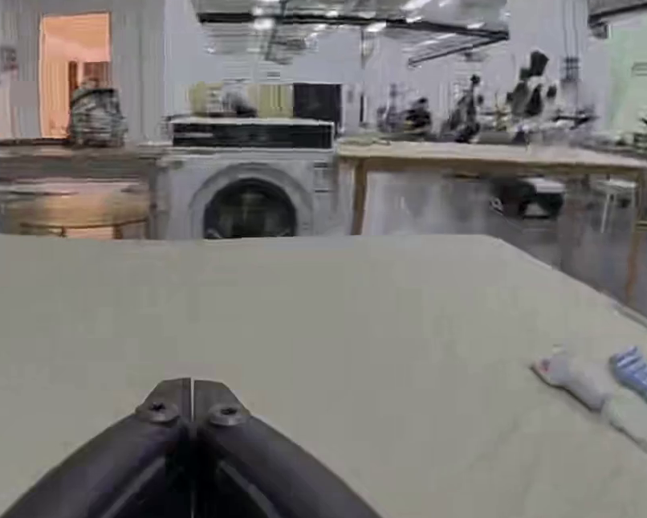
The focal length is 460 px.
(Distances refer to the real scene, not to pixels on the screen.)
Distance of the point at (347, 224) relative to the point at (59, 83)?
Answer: 6.09 metres
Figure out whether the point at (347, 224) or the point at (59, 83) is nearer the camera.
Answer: The point at (347, 224)
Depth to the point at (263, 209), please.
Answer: 1.69 metres
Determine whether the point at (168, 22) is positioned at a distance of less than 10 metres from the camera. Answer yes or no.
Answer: Yes
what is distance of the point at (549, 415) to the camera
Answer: 0.50 metres
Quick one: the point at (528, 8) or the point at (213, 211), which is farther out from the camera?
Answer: The point at (528, 8)
